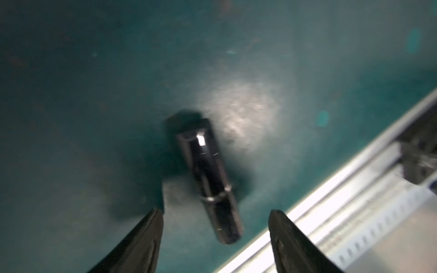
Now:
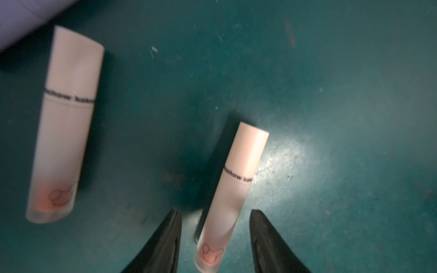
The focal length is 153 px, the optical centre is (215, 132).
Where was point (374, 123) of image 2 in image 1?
out of view
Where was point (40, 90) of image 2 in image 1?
out of view
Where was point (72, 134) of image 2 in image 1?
out of view
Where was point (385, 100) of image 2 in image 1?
out of view
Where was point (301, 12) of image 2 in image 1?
out of view
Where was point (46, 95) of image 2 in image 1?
out of view
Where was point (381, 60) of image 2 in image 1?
out of view
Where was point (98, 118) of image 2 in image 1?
out of view
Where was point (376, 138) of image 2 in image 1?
out of view
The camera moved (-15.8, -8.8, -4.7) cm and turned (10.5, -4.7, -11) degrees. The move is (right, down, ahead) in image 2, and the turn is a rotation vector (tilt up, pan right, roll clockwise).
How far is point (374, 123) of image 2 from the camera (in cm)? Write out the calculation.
Same point in image 1: out of view, so can't triangulate
Estimated depth ~ 11.3 cm
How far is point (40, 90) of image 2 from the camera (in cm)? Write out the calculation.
Same point in image 1: out of view, so can't triangulate
Estimated depth ~ 8.5 cm
